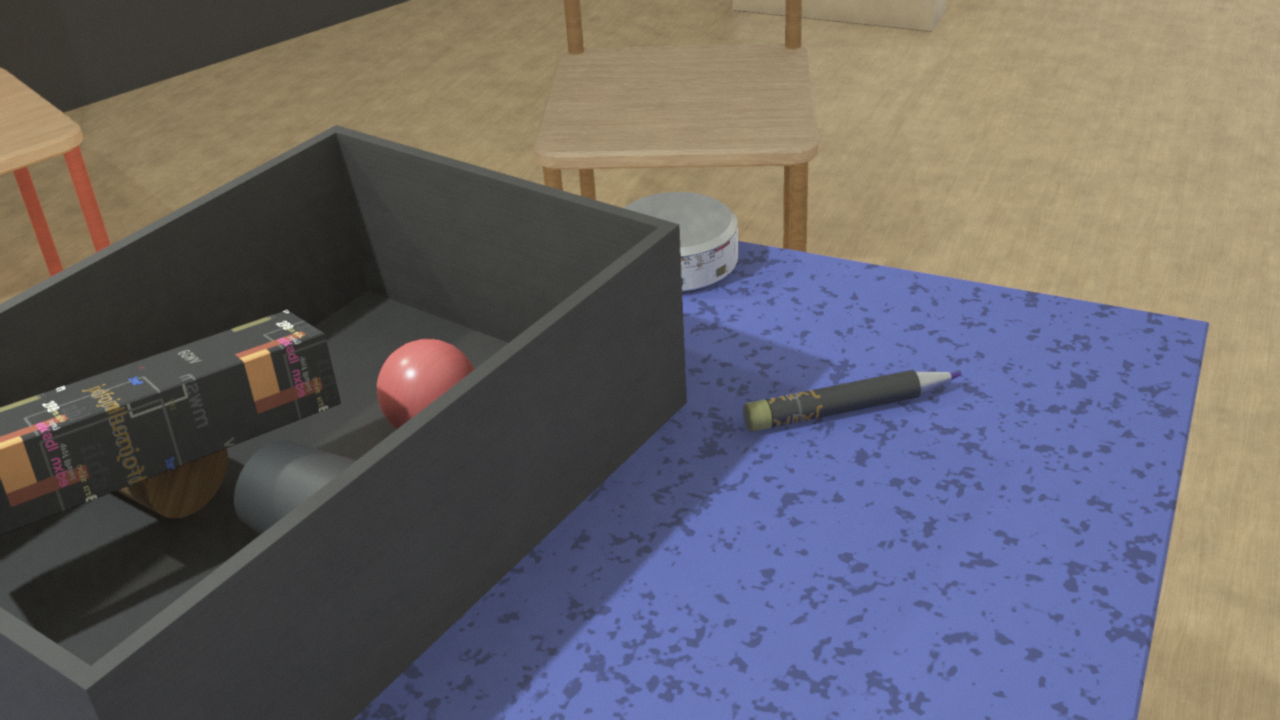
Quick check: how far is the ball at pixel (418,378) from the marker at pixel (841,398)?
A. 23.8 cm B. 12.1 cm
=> A
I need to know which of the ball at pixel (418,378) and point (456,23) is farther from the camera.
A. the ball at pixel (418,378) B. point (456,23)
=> B
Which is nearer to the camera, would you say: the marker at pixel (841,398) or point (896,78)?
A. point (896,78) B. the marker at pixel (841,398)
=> B
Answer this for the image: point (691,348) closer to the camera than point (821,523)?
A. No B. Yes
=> A
